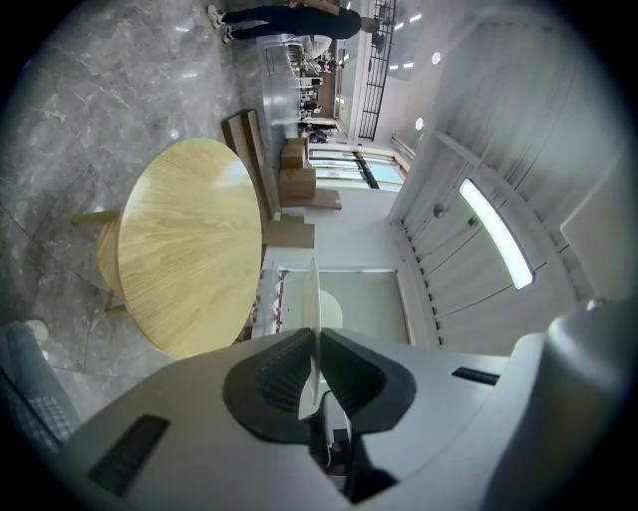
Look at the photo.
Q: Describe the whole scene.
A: This is a sideways, wide-angle view of a bright indoor room with a shiny grey tiled floor and a white ceiling. A light wooden table stands near the gripper, with brown boxes beyond it by the wall. A person in dark clothes stands farther away.
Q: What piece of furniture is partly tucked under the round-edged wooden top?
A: A wooden chair
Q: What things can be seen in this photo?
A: There is a wooden table, a chair, cardboard boxes, a person standing, windows, ceiling lights and a gripper with black fingers.
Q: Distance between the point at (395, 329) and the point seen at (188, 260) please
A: 2.70 metres.
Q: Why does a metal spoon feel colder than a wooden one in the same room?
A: Metal conducts heat away from your hand faster than wood does.
